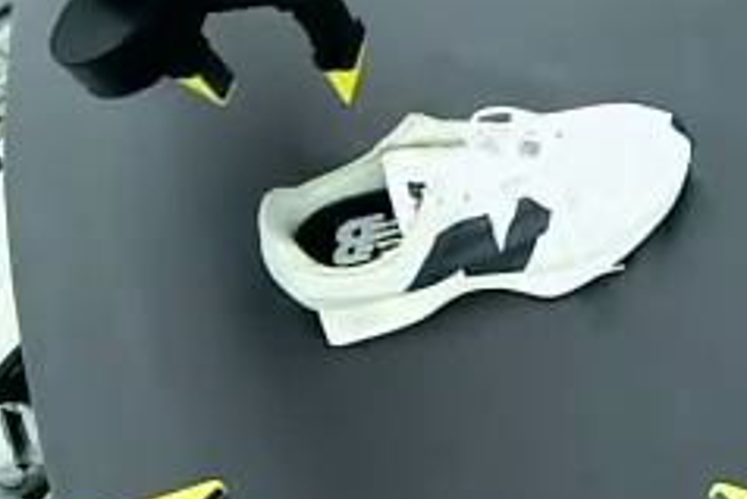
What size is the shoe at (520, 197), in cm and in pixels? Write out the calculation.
True span ≈ 28.3 cm
Opposite edges: (262, 257), (687, 160)
Span in the image = sqrt((687 - 262)^2 + (257 - 160)^2) = 436 px
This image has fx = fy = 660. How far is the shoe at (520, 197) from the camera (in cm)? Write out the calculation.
Distance from the camera = focal length * true span / span in the image = 660 * 28.3 / 436 = 42.8 cm
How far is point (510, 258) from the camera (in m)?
0.411
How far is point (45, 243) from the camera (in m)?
0.551
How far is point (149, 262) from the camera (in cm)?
51.7
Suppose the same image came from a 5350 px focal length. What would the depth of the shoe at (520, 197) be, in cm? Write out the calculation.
Distance from the camera = focal length * true span / span in the image = 5350 * 28.3 / 436 = 347.3 cm
